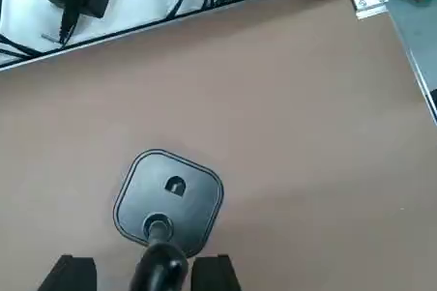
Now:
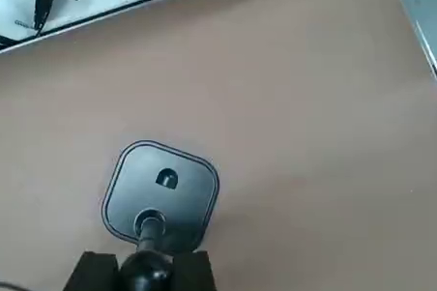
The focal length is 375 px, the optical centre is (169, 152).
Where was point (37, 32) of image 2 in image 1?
[61, 45]
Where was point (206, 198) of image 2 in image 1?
[210, 206]
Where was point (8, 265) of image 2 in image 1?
[23, 259]
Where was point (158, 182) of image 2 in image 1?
[166, 188]
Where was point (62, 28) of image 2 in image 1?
[85, 43]
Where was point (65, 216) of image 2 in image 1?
[78, 216]
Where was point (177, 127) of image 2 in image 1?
[186, 138]
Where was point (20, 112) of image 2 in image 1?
[42, 118]
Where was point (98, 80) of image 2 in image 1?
[115, 92]
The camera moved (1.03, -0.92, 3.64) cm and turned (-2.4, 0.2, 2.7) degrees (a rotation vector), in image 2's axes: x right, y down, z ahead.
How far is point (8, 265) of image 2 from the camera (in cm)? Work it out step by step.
Same point in image 1: (23, 259)
Lens distortion: small
Corrected for the turn = (23, 259) rotated by (2.4, -0.2, -2.7) degrees = (28, 249)
Disparity in x = 28 − 8 = 20 px
Pixels from centre = 28 − 169 = -141 px
Depth = (focal length × move right − pixels from centre × move ahead) / disparity = (375 × 1.03 − (-141) × 3.64) / 20 = (386.25 − (-513.24)) / 20 = 899.49 / 20 = 45.0 cm
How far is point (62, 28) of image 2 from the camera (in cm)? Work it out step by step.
Same point in image 1: (85, 43)
Lens distortion: small
Corrected for the turn = (85, 43) rotated by (2.4, -0.2, -2.7) degrees = (77, 30)
Disparity in x = 77 − 62 = 15 px
Pixels from centre = 77 − 169 = -92 px
Depth = (focal length × move right − pixels from centre × move ahead) / disparity = (375 × 1.03 − (-92) × 3.64) / 15 = (386.25 − (-334.88)) / 15 = 721.13 / 15 = 48.1 cm
